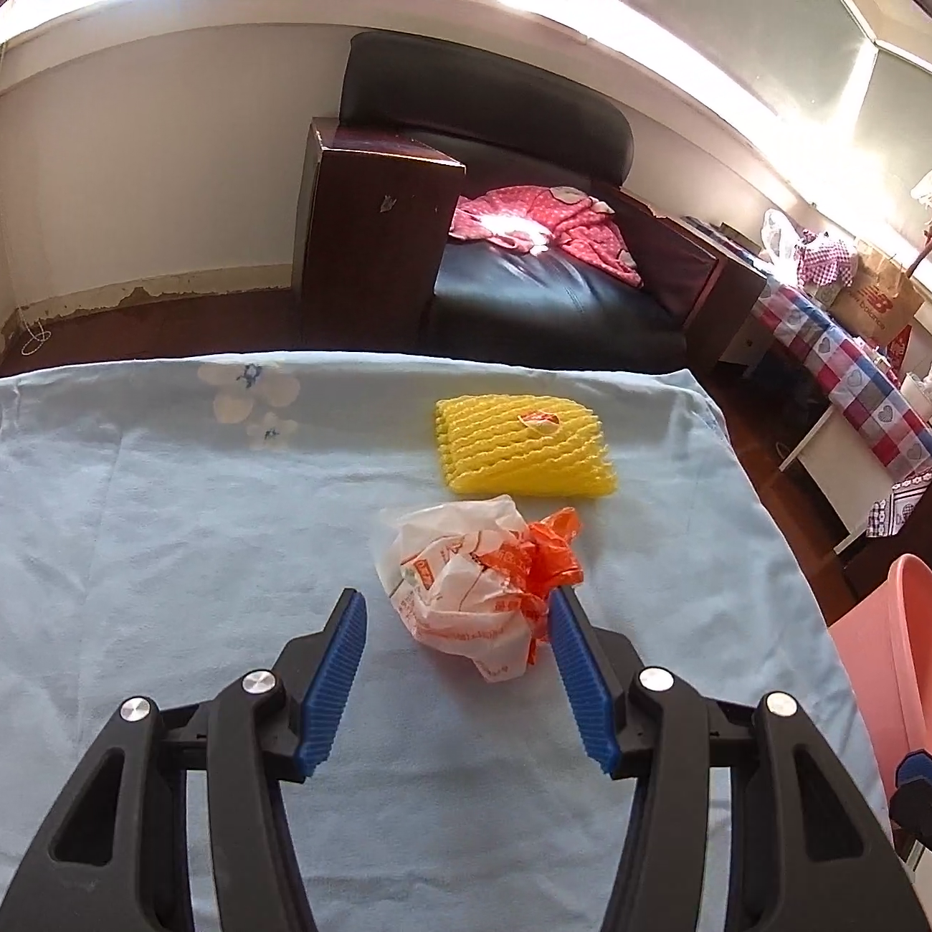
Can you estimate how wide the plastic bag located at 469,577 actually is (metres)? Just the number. 0.058
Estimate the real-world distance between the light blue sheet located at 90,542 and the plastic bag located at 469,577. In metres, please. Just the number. 0.145
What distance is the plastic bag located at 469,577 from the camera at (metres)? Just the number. 0.122
